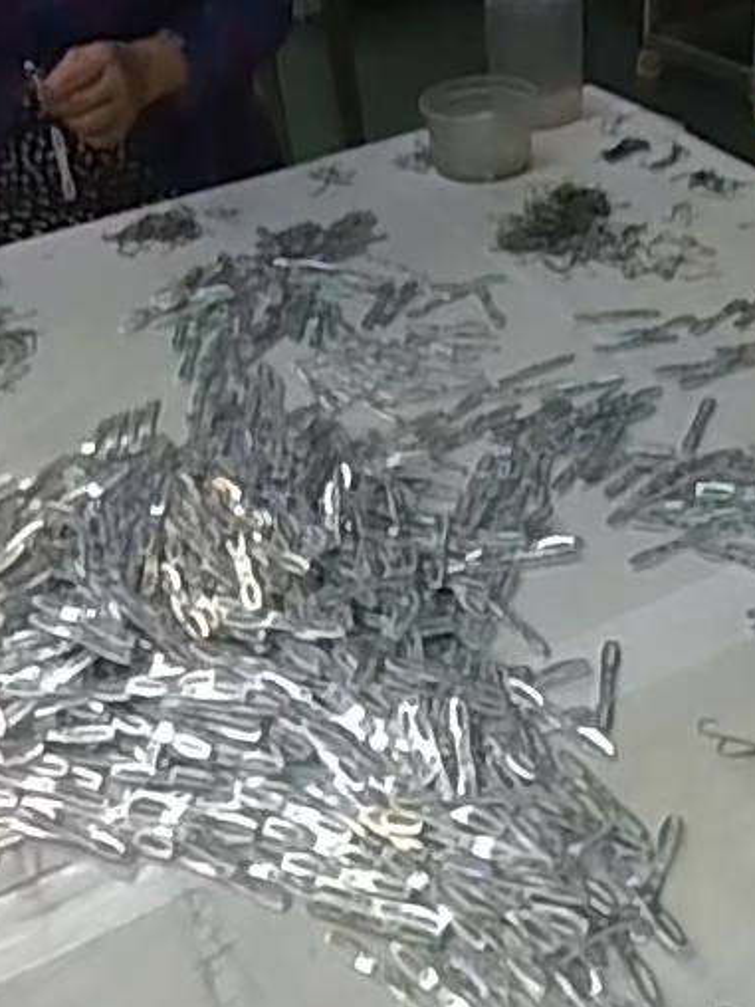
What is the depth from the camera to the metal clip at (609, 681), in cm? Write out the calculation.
Opposite edges: (613, 639), (603, 733)
Physical size parallel to the image plane ≈ 5.1 cm
Size in the image = √((613 − 603)² + (733 − 639)²) = 95 px
Focal length ≈ 1200 px
Depth = focal length × physical size / size in the image = 1200 × 5.1 / 95 = 64.4 cm
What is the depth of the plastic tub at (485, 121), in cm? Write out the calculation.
Opposite edges: (419, 111), (537, 111)
Physical size parallel to the image plane ≈ 11.7 cm
Size in the image = 537 − 419 = 118 px
Depth = focal length × physical size / size in the image = 1200 × 11.7 / 118 = 119.0 cm
